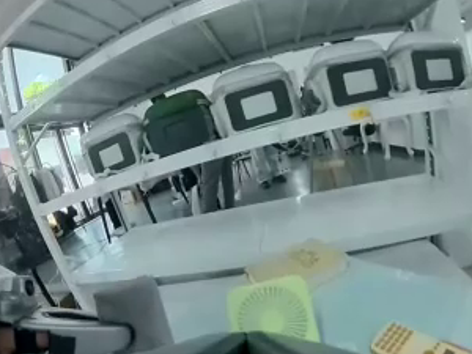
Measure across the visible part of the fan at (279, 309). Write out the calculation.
Actual size ≈ 14.1 cm
Opposite edges: (227, 309), (313, 309)
Size in pixels = 313 − 227 = 86 px
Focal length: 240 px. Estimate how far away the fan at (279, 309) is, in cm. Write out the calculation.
Depth = focal length × actual size ÷ size in pixels = 240 × 14.1 ÷ 86 = 39.3 cm
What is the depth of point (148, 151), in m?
0.957
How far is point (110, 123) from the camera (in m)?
0.910
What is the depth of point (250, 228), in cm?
104.9
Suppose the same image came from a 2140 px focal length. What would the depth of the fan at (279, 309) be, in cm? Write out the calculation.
Depth = focal length × actual size ÷ size in pixels = 2140 × 14.1 ÷ 86 = 350.9 cm
